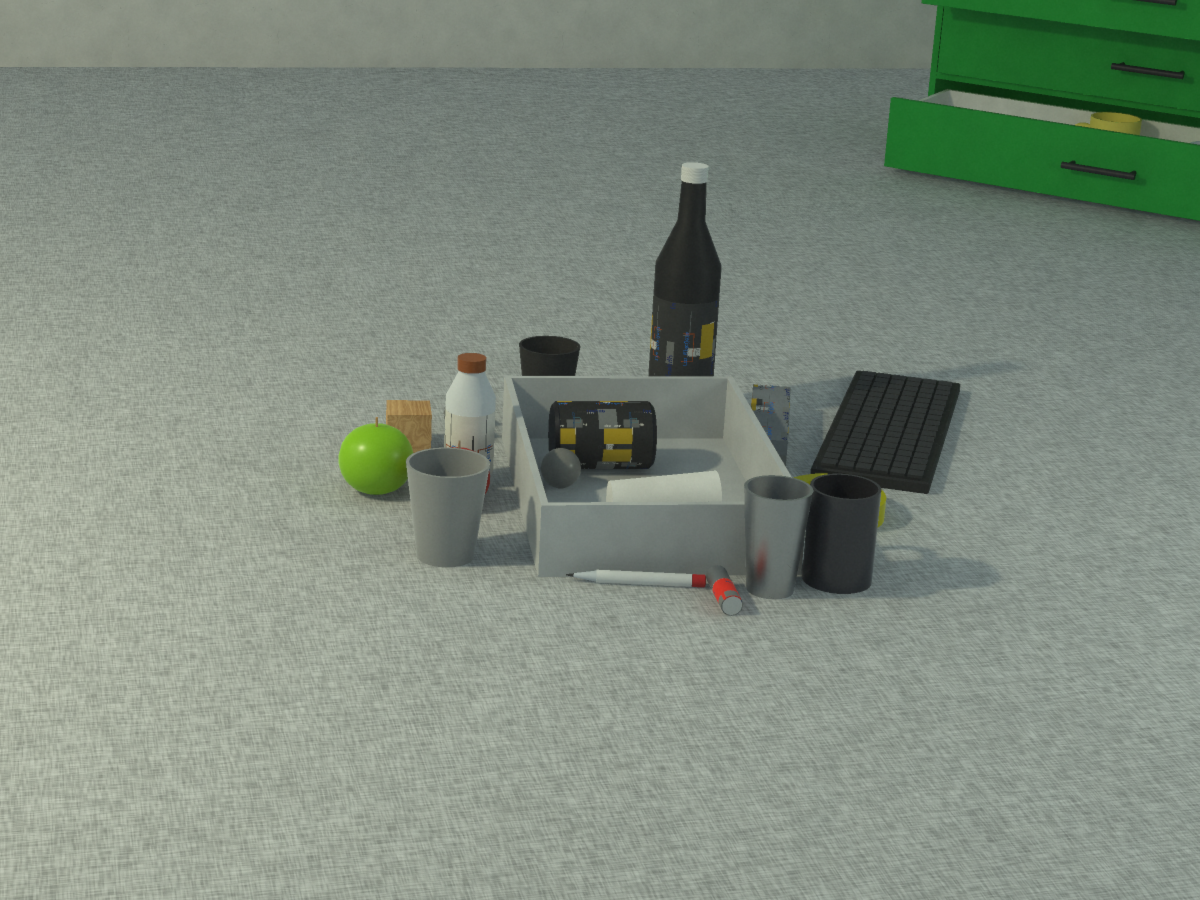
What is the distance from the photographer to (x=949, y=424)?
2.525 metres

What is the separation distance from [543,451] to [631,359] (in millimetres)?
364

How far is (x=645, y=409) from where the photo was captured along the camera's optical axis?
230.9cm

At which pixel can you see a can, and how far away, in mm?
[605, 433], 2290 mm

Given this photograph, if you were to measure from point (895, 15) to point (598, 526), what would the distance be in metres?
2.877

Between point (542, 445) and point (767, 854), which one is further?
point (542, 445)

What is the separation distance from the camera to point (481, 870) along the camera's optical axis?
1570mm

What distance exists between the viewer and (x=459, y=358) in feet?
7.317

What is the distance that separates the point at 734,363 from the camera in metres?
2.711

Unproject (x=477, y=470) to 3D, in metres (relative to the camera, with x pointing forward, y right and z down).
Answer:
(2.093, -0.120, 0.020)

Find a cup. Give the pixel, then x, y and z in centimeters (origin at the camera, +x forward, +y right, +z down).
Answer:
[446,503], at (204.2, -14.7, 5.1)

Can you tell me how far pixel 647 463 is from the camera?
7.590 ft

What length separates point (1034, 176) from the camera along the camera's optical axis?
3608 mm

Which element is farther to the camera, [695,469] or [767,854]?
[695,469]

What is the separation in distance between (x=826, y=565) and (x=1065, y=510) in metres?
0.373

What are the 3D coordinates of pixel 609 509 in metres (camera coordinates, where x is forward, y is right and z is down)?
(2.049, 0.009, 0.057)

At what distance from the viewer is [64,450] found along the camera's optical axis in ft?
7.589

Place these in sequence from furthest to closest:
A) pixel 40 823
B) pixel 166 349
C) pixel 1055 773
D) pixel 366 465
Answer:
pixel 166 349, pixel 366 465, pixel 1055 773, pixel 40 823

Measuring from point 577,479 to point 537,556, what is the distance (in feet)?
0.804
